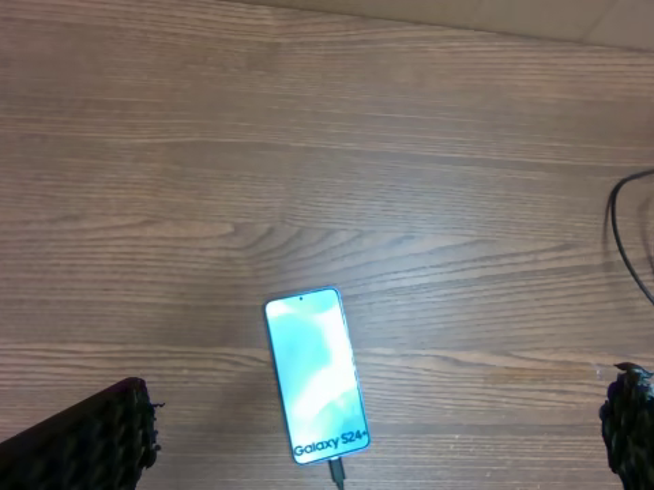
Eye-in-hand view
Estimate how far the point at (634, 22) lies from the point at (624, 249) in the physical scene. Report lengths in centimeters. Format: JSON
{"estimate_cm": 26.7}
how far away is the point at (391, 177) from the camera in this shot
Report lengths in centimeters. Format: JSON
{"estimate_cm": 47.8}
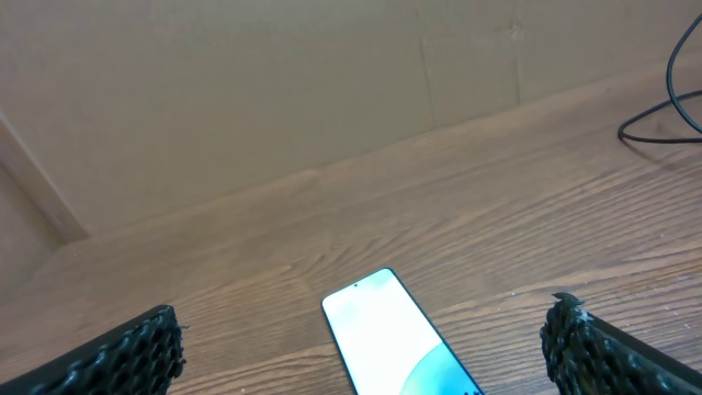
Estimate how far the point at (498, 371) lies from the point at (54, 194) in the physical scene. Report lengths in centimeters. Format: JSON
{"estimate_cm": 73.8}
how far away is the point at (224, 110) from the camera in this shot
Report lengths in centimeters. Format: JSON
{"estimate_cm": 57.6}
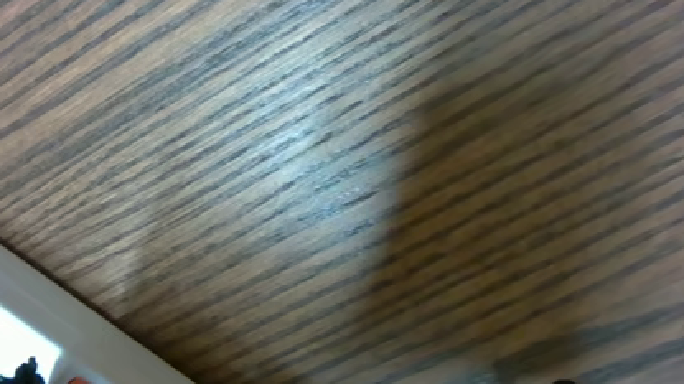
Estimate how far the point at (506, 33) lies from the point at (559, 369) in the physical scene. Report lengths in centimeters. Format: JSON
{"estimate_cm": 6.8}
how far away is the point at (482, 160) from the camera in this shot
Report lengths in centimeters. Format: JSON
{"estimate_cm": 10.7}
